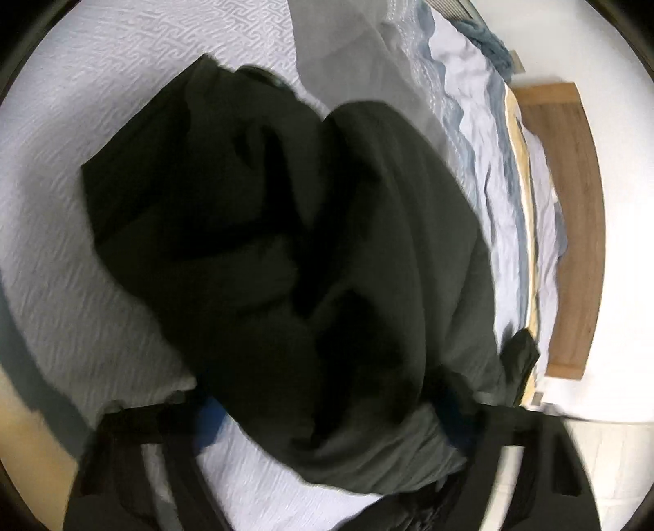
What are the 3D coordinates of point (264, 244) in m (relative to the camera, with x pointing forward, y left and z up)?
(0.073, 0.020, 0.010)

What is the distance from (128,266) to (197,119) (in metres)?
0.053

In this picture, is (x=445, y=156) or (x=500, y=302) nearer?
(x=445, y=156)

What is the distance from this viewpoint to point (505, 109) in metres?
0.569

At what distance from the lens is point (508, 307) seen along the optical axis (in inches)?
18.06

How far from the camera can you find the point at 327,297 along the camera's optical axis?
0.078 meters

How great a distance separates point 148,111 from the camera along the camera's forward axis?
0.188 ft

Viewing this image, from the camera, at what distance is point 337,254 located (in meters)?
0.078

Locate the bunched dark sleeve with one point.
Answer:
(285, 244)

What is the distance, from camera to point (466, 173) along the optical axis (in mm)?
239

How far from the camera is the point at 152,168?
6.2 cm

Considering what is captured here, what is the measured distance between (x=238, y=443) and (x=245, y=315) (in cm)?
7.2

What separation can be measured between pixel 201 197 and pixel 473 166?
0.316 meters

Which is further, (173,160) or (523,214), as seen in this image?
(523,214)

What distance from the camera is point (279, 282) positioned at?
0.076 meters

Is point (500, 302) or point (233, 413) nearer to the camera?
point (233, 413)

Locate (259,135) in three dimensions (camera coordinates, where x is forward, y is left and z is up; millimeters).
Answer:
(72, 24, 47)

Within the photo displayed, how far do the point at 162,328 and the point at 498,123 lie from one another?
29.19 inches
